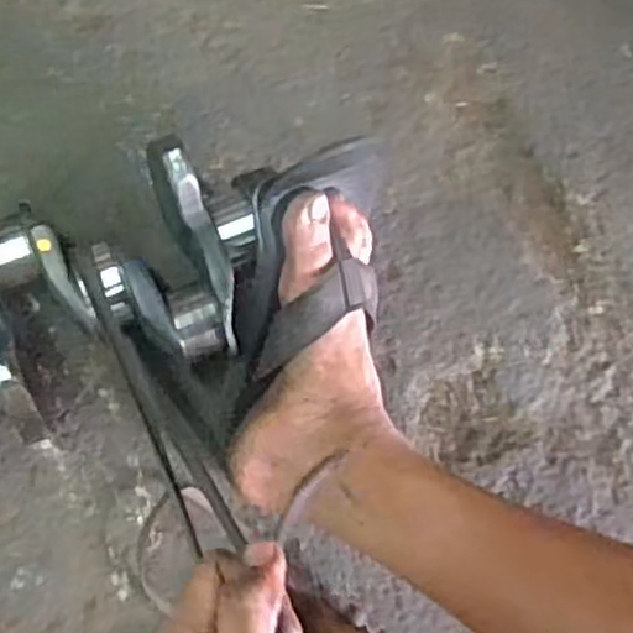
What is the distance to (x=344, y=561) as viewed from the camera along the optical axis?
68.7cm

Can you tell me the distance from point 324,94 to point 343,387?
0.273 m

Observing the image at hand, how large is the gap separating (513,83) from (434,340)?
0.787ft

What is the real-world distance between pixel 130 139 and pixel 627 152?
1.394ft

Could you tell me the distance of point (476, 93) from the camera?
0.778 m

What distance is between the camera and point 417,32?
0.774 meters

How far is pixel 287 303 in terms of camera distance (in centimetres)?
59.3

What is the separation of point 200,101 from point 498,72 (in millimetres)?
261

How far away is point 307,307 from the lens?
0.586 m

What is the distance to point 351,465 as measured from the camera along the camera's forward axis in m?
0.604

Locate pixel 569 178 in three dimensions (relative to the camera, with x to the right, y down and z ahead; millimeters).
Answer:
(210, -119, 782)

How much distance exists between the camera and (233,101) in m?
0.736

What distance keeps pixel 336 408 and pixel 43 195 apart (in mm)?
298

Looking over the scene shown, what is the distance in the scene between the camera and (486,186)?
2.509 ft

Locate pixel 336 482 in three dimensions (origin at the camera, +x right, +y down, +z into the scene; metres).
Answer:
(0.011, 0.108, 0.608)

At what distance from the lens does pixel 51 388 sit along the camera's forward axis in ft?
2.174

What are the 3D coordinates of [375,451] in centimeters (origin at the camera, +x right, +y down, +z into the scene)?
(3.6, 8.7, 60.2)

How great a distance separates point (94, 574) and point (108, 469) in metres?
0.074
